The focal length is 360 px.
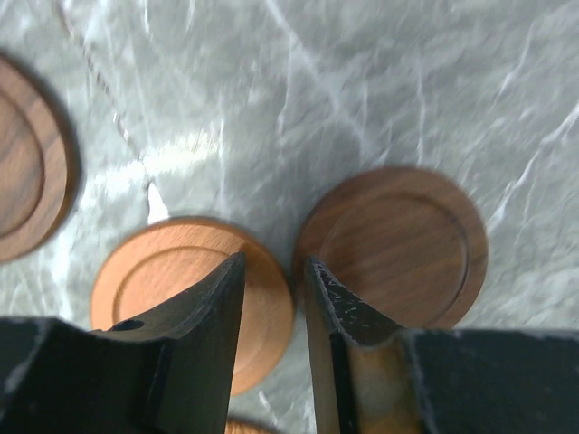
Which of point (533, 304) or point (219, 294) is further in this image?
point (533, 304)

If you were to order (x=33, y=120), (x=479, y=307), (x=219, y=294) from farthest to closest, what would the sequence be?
(x=479, y=307) > (x=33, y=120) > (x=219, y=294)

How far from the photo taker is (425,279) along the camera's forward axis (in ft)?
0.530

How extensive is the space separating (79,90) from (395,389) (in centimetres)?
15.4

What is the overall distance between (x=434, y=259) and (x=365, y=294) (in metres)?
0.035

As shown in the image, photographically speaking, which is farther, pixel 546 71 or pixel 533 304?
pixel 533 304

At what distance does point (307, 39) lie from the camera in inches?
5.49

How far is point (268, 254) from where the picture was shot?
0.507 ft

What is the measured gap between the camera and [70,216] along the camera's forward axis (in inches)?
5.91

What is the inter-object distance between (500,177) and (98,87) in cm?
17.5

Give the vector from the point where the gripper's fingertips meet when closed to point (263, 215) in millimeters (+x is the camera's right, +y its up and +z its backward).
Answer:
(-5, 19, -6)

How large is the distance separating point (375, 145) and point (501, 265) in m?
0.087

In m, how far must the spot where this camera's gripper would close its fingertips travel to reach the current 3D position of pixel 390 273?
0.054

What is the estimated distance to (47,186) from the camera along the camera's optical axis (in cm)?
14.0

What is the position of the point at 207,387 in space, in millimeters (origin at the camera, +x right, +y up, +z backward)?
(-20, -42, -89)

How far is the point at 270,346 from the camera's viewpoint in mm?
166

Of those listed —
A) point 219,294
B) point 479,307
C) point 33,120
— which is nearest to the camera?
point 219,294

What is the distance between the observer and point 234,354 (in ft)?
0.428

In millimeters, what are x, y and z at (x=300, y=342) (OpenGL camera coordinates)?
(6, -60, -173)

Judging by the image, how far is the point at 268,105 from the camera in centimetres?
14.5

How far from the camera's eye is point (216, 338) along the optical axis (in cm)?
9.8

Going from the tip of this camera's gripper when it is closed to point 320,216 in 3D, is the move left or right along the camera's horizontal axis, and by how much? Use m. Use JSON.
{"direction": "right", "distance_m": 0.020}

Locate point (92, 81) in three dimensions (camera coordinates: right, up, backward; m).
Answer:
(-0.077, 0.054, -0.138)

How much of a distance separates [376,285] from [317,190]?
0.051 meters

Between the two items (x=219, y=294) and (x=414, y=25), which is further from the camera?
(x=414, y=25)

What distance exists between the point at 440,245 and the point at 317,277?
0.074m

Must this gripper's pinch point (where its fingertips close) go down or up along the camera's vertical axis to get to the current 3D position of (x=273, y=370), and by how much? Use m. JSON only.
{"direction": "down", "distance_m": 0.058}
